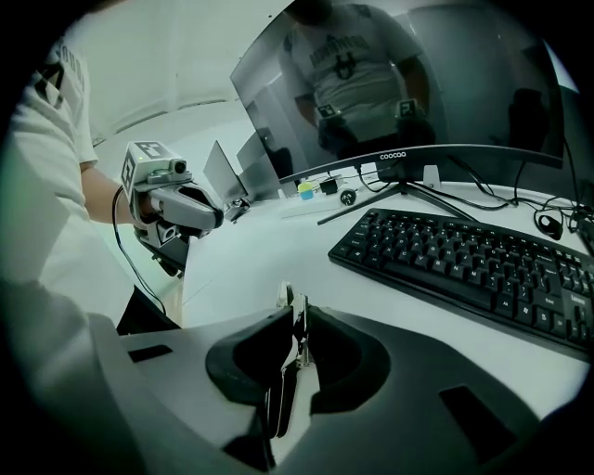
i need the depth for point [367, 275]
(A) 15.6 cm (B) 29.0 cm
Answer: A
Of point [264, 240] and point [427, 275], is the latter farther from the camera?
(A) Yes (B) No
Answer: B
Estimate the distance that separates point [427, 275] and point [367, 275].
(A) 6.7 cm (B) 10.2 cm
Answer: A
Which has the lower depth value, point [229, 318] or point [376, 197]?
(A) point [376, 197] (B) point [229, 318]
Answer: B
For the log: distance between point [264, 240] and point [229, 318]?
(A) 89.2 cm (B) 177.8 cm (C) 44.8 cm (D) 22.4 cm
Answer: D
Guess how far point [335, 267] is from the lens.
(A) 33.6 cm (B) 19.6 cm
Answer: B
